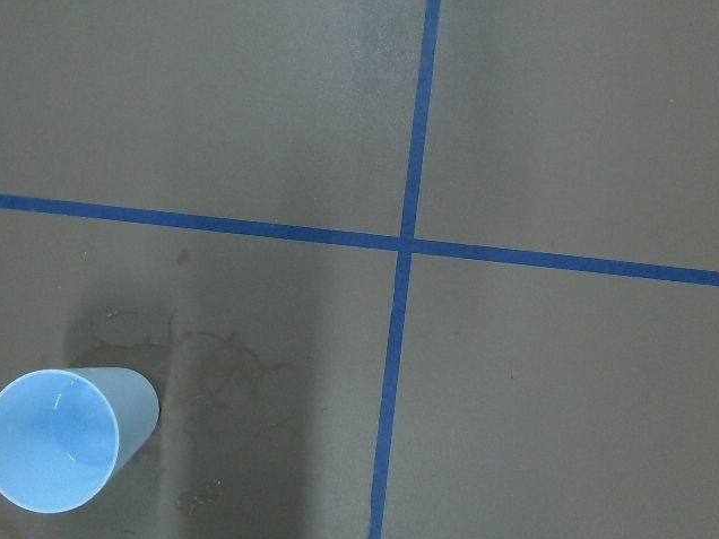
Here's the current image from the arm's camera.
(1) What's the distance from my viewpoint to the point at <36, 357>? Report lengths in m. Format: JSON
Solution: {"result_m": 0.368}
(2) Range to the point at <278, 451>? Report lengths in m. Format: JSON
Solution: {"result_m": 0.361}
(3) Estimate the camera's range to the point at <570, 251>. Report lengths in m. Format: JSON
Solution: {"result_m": 0.363}
